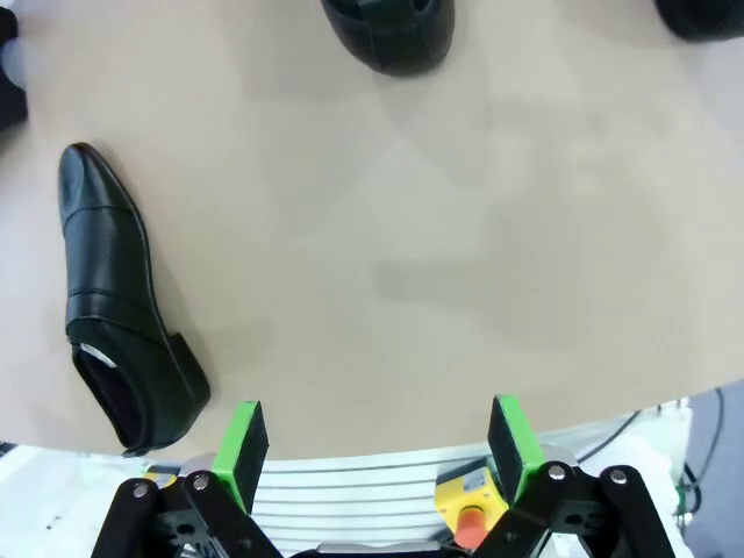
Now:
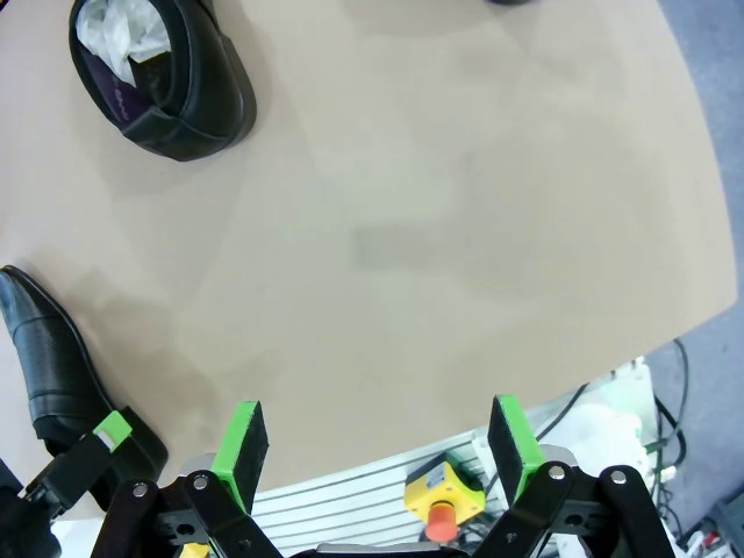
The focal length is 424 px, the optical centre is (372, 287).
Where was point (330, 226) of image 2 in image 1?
[491, 185]
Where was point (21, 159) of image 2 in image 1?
[137, 32]
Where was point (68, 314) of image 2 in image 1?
[138, 211]
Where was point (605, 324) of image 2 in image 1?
[697, 349]
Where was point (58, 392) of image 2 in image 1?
[111, 294]
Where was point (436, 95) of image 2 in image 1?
[616, 95]
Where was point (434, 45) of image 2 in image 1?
[622, 51]
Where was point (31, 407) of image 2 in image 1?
[70, 305]
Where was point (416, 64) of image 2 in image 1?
[605, 61]
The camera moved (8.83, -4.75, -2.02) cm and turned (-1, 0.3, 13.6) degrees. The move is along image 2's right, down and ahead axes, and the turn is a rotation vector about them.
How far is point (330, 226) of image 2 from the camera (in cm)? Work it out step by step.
Match in image 1: (491, 185)
Lens distortion: small
Corrected for the turn = (491, 185) rotated by (1, -0.3, -13.6) degrees = (461, 152)
Shift in x = 461 - 330 = 131 px
Pixels from centre = 461 - 372 = 89 px
Depth = (focal length * move right - pixels from centre * move ahead) / shift = (424 * 8.83 - 89 * (-2.02)) / 131 = (3743.92 - (-179.78)) / 131 = 3923.7 / 131 = 30.0 cm
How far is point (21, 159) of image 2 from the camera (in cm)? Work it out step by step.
Match in image 1: (137, 32)
Lens distortion: too large to triangulate
Depth ~ 29.4 cm
